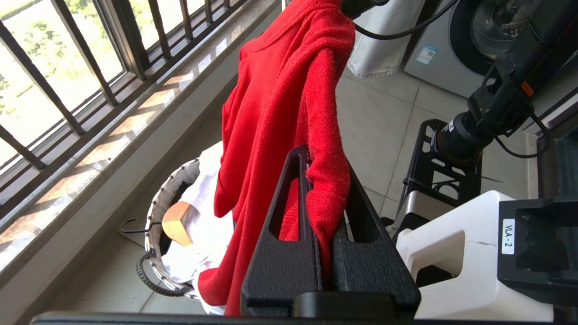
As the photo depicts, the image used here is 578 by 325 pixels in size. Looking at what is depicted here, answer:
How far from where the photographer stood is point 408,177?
624 mm

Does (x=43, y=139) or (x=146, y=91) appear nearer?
(x=43, y=139)

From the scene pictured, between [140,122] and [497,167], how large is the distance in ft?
5.136

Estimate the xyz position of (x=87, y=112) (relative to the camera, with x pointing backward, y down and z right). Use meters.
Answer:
(-0.854, -0.163, -0.597)

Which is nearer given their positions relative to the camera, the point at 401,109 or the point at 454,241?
the point at 454,241

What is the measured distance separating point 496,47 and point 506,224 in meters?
1.398

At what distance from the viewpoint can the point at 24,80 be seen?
668mm

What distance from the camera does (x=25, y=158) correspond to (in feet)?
2.298

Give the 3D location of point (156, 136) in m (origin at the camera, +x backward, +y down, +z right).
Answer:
(-1.011, -0.108, -0.465)

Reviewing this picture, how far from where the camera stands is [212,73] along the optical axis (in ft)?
3.869

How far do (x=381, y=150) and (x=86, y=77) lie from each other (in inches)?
45.36

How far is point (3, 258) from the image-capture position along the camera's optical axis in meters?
0.682

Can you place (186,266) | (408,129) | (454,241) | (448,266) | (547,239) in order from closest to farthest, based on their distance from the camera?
(547,239) < (454,241) < (448,266) < (186,266) < (408,129)

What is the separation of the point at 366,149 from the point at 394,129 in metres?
0.210

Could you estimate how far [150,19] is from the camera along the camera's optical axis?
0.935m

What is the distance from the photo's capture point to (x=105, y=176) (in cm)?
84.8

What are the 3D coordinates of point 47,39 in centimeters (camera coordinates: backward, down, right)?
(-67.8, -30.0, -56.9)

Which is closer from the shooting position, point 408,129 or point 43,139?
point 43,139

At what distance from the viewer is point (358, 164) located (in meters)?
1.312

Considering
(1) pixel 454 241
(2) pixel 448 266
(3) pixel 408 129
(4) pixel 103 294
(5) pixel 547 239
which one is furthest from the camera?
(3) pixel 408 129

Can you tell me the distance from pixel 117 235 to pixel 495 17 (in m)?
1.748

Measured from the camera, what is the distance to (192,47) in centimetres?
110.1

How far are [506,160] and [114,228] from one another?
174.7cm
